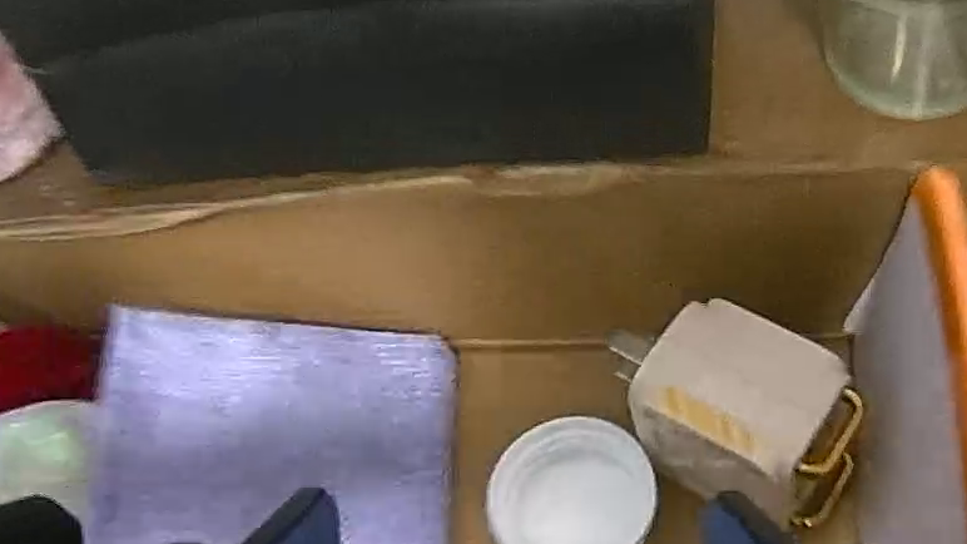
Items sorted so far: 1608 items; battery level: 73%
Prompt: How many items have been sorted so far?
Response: 1608 items

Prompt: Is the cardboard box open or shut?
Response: Open

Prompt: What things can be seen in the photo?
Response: A cardboard box, a shiny lavender square item, a round white cap, a pale block with metal prongs and gold loops, an orange-edged item, a clear container, a black flat item, and something pink and fuzzy

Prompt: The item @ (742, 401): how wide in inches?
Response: 2.0

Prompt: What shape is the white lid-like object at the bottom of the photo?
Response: It is round, with a raised rim.

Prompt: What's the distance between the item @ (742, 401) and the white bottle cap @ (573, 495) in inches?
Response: 1.9

